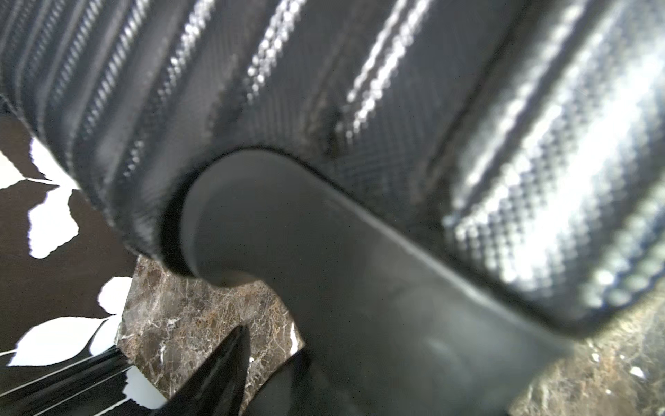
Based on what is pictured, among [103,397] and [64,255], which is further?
[103,397]

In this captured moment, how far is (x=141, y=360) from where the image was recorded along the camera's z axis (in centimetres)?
38.4

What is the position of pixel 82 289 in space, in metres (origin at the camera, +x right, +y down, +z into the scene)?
(-0.379, 0.127, 0.359)

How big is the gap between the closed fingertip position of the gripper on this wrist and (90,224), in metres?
0.43

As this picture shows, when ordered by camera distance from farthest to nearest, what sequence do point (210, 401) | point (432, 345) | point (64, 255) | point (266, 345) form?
point (64, 255) > point (266, 345) > point (210, 401) > point (432, 345)

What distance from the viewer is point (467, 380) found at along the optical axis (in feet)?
0.14

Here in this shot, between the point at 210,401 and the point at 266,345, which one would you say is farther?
the point at 266,345

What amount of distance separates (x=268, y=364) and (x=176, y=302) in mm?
182

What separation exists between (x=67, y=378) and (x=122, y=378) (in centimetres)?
7.2

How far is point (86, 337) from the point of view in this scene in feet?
1.25

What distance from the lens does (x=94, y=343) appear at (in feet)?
1.29

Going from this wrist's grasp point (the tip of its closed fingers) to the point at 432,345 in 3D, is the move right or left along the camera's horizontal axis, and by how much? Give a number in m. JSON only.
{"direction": "right", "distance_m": 0.019}

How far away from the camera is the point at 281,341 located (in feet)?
0.94

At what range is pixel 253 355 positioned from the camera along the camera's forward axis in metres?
0.30

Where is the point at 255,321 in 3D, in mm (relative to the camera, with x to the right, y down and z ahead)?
(-95, 145, 304)

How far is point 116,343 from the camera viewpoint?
0.41 m

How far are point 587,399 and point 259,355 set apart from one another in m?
0.32

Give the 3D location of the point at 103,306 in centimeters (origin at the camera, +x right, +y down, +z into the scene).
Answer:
(-37.6, 16.3, 38.9)

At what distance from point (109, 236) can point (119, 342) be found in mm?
185

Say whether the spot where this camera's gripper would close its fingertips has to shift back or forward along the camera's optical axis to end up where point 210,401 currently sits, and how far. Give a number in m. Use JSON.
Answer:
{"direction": "back", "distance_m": 0.031}

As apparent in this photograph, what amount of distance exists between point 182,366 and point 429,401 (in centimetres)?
43.1

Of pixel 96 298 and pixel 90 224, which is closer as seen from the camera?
pixel 90 224

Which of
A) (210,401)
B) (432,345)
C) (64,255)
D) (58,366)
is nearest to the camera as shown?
(432,345)

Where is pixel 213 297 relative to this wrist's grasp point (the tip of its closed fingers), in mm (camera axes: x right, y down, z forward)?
(-165, 77, 239)

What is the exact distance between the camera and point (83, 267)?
354 millimetres

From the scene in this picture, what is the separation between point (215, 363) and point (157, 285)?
0.41 m

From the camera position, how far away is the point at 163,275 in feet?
1.25
